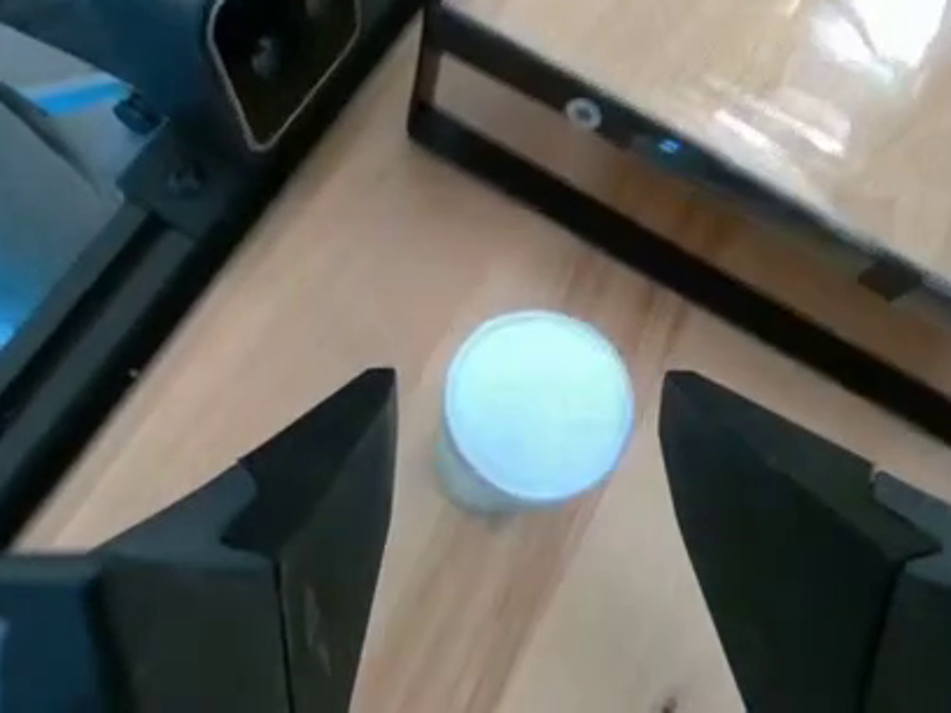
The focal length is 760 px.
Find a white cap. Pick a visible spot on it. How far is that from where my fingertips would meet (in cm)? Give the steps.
Where the fingertips would meet: pixel (531, 419), depth ≈ 10.9 cm
White cap: pixel (539, 399), depth ≈ 10.2 cm
Ahead = object depth − fingertip depth = 10.2 − 10.9 = -0.7 cm
Right of the fingertips ≈ 0.0 cm
Down from the fingertips ≈ -0.4 cm
Straight-line distance = √(ahead² + right² + down²) = √((-0.7)² + 0.0² + (-0.4)²) = 0.8 cm
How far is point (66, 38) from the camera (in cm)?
42.4
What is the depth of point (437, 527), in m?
0.155
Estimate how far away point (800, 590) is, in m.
0.073
